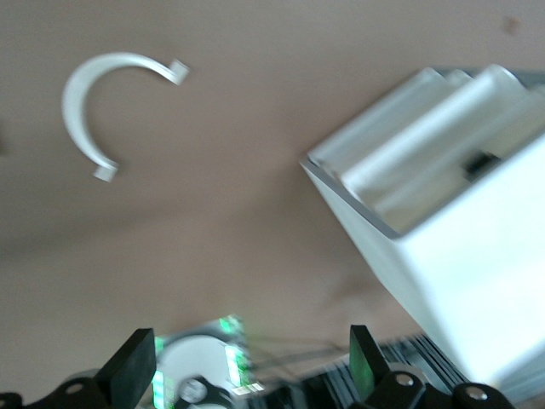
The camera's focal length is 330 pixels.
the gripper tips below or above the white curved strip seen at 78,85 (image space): Below.
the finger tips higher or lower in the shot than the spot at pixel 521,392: Higher.
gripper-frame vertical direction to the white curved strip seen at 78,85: Up.
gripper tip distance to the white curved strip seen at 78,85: 42.1 centimeters.
